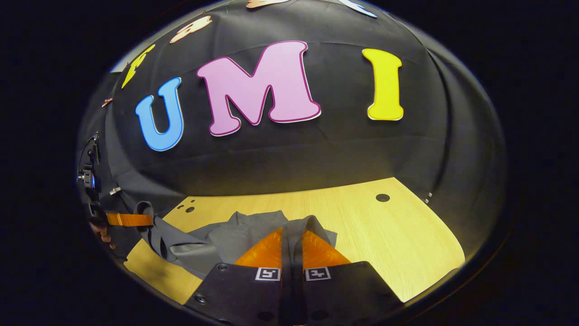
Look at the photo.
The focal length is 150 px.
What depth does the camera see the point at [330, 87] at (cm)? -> Roughly 34.9 cm.
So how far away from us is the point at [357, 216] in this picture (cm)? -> Roughly 40.6 cm.
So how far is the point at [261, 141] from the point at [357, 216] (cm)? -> Roughly 41.6 cm.
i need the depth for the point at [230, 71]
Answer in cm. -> Roughly 32.0 cm.
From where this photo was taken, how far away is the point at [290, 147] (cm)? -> Roughly 47.4 cm.
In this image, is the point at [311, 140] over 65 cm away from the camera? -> No.
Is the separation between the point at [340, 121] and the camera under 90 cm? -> Yes.
